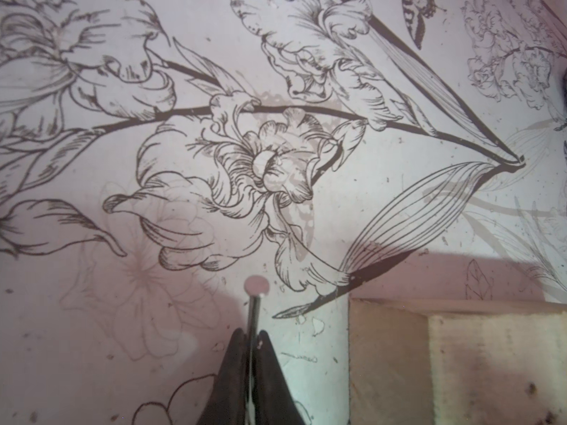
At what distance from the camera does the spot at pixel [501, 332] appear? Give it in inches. 4.5 inches
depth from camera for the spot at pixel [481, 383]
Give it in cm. 10.4 centimetres
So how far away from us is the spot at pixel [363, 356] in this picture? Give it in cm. 11.6 centimetres
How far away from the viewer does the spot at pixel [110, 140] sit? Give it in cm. 8.5 centimetres
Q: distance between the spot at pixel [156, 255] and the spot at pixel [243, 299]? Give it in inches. 1.6 inches
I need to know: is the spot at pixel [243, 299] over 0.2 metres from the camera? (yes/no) No
